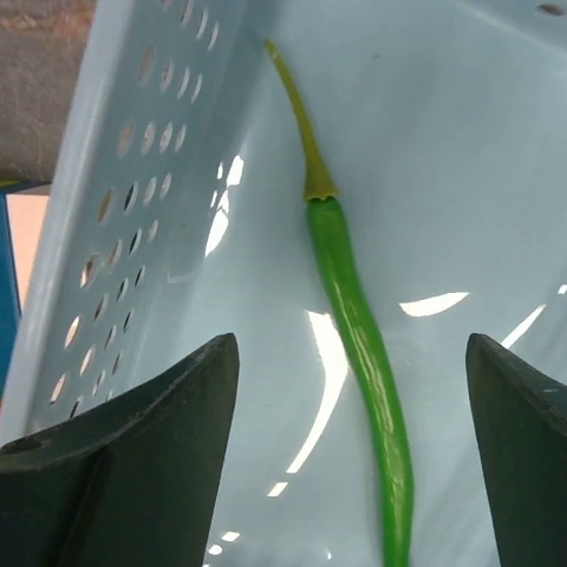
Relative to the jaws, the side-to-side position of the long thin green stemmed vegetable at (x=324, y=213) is 0.4 inches to the left.
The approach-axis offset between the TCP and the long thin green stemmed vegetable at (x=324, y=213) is 1.9 inches.
